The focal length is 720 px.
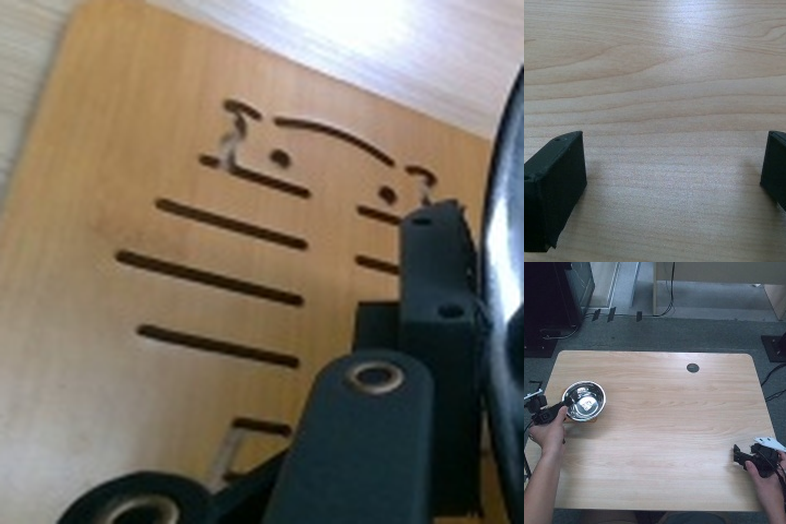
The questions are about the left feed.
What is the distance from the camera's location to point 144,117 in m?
0.177

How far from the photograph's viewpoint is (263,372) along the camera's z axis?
0.515ft

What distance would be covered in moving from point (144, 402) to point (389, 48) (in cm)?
14.3

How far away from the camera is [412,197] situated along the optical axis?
197 millimetres

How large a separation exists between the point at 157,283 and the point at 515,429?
0.099 metres

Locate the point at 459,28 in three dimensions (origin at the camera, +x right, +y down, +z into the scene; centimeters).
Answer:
(7.1, -8.6, 25.1)

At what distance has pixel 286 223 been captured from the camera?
6.96 inches

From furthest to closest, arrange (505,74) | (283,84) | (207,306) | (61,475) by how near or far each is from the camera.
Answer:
(505,74) > (283,84) > (207,306) > (61,475)

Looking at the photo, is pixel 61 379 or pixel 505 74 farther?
pixel 505 74

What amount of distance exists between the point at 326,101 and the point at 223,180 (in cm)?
4.5

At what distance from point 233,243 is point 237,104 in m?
0.041

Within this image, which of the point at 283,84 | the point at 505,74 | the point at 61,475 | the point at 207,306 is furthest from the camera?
the point at 505,74

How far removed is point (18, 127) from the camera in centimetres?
16.8

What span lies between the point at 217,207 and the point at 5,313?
1.96 inches

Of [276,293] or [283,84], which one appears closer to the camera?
[276,293]

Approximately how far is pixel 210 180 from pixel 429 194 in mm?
64

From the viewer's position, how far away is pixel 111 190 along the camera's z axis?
16.5 cm

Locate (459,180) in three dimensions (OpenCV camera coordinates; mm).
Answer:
(58, -24, 207)

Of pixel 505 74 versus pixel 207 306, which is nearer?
pixel 207 306

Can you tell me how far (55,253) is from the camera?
15.4 centimetres

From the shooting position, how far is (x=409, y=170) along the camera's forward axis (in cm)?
20.1

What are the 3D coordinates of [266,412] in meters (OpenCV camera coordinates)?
(0.002, 0.031, 0.153)

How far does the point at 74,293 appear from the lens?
0.497 ft
